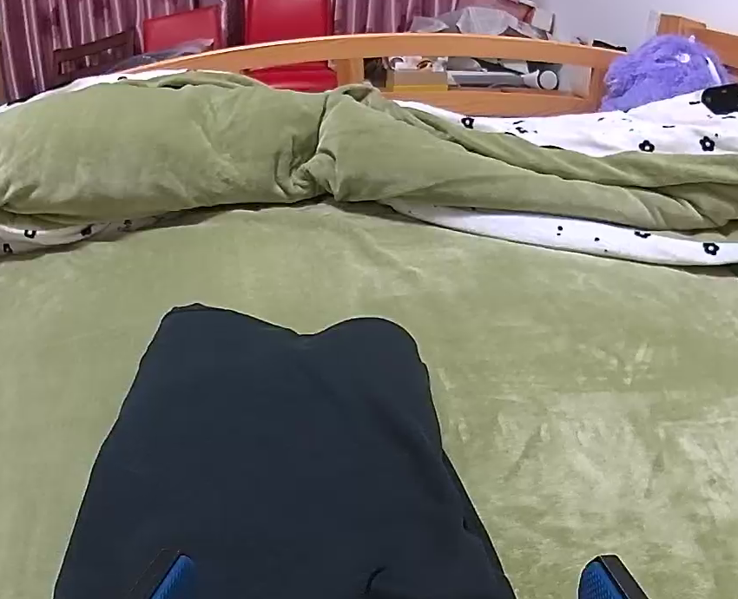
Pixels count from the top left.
### Please report the distance between the lens and the point at column 319, row 482. Give it in cm. Round it.
32

### How far away from the viewer does the point at column 651, row 352 sit in cm? Round it.
50

### What's the camera depth reading for the point at column 372, row 463 in cm? Round it.
34

### Which sits in front relative to the camera, the point at column 99, row 101 or the point at column 527, row 122?
point at column 99, row 101

### checking depth order, the point at column 3, row 118 or the point at column 124, row 556 nearer the camera?
point at column 124, row 556

### Work out how far the point at column 372, row 463 is from the point at column 124, row 556. Give it in cm. Round it.
17

### Now find how far the point at column 527, row 122 is from the point at column 99, row 101. Give it in cm. Round it.
78

